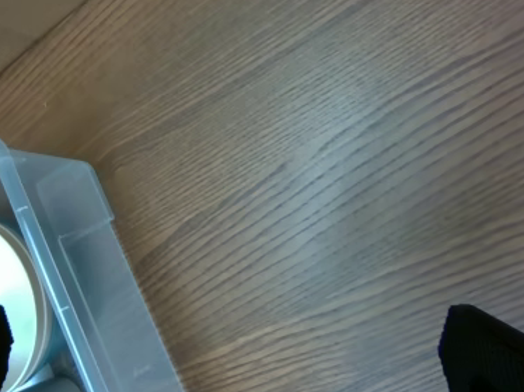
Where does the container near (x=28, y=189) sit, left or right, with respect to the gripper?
Left

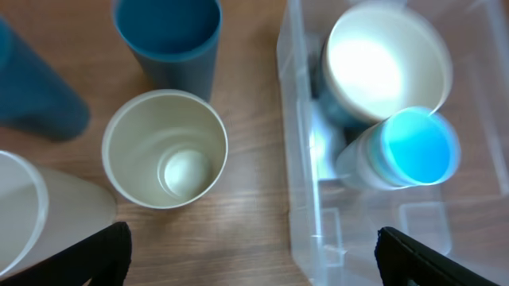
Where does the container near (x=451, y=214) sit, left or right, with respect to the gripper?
Right

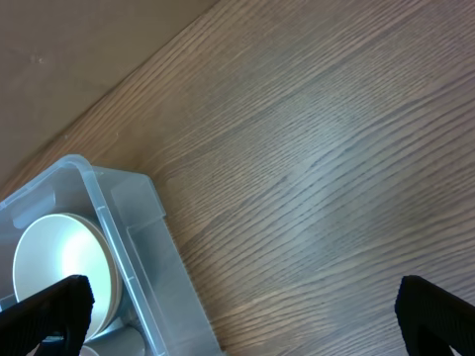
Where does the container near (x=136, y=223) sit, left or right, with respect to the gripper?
Left

